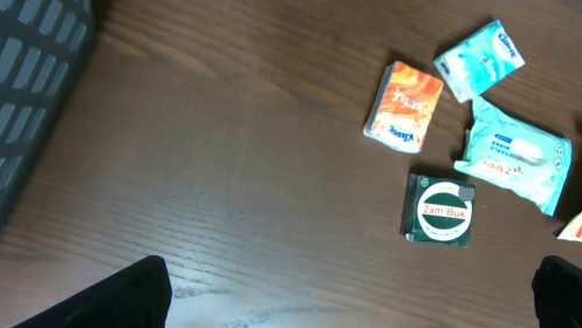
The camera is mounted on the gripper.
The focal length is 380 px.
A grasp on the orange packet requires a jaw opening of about 55 mm.
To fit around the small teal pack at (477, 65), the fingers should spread 50 mm.
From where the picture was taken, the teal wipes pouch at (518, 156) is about 370 mm away.
